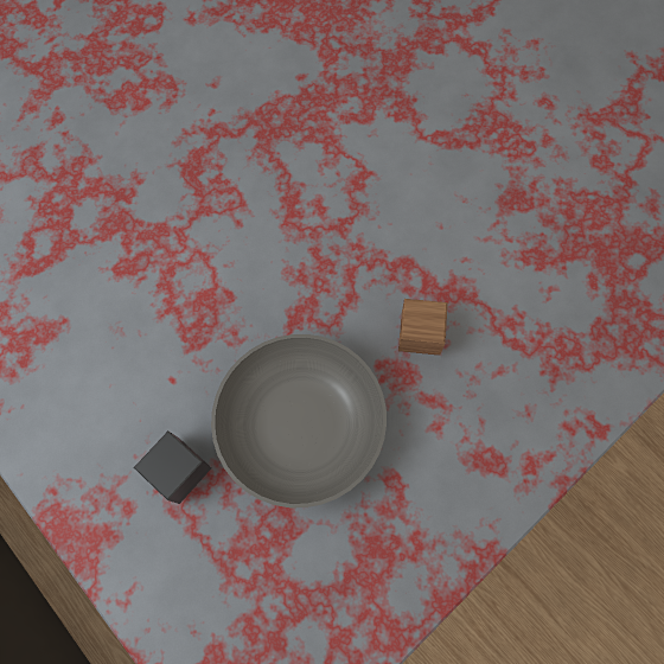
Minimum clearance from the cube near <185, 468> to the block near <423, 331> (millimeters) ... 183
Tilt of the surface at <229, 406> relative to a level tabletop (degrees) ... 51
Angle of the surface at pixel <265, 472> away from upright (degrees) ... 55
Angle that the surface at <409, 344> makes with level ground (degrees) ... 88
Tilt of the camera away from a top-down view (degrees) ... 19
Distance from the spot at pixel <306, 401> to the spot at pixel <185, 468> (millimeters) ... 112
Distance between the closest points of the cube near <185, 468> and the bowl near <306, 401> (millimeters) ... 12
